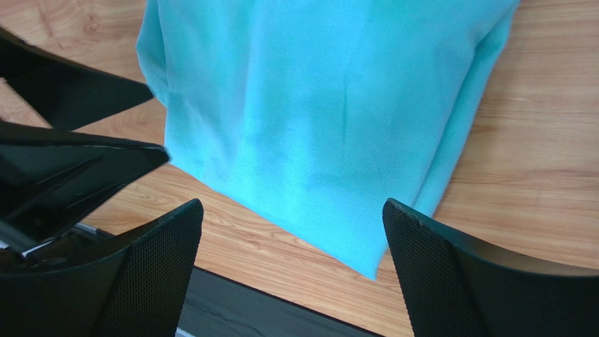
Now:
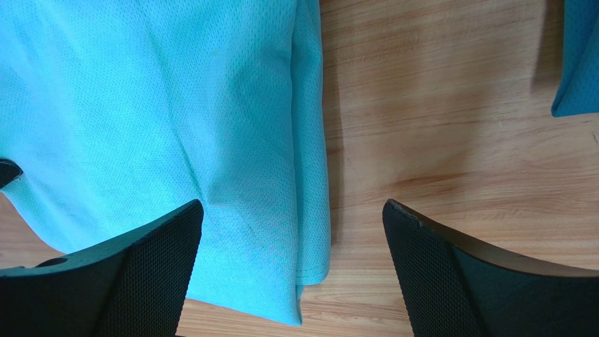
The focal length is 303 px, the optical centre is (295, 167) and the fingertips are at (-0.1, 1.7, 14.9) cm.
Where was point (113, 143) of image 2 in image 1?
[284, 76]
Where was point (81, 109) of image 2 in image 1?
[272, 42]
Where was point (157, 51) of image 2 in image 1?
[372, 9]
